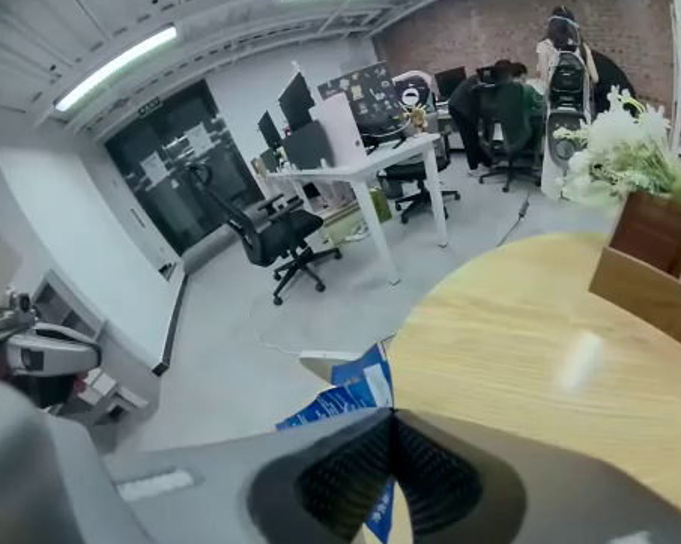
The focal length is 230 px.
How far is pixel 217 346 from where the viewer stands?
1761mm

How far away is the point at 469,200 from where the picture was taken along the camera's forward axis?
193.2cm

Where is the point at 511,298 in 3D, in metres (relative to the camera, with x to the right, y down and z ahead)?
(0.217, 0.030, 0.236)

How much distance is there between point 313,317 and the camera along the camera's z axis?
1.510m

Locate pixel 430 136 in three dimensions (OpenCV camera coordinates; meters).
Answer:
(0.474, -0.788, 1.136)

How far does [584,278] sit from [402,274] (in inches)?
50.83

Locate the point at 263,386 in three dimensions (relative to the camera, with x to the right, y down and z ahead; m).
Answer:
(-0.469, 0.652, 1.229)

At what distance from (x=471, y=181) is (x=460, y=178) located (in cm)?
19.0

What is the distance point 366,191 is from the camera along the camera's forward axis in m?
1.115

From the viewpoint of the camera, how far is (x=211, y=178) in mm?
1376

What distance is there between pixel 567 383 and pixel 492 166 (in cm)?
305.7

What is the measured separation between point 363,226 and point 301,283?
2.580 feet

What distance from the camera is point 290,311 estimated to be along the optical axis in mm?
1677

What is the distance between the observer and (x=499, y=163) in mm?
2198

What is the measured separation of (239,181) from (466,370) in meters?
4.619

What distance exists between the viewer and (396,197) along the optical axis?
2.584 metres

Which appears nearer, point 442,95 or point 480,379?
point 480,379

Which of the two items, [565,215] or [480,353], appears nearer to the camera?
[480,353]

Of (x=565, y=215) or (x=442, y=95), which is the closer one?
(x=565, y=215)

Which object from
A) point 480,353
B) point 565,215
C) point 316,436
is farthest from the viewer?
point 565,215

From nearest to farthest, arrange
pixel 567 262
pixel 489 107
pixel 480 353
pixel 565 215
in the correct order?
pixel 480 353
pixel 567 262
pixel 565 215
pixel 489 107

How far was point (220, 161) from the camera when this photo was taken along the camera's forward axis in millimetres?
3746

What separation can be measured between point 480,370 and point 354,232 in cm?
203.1
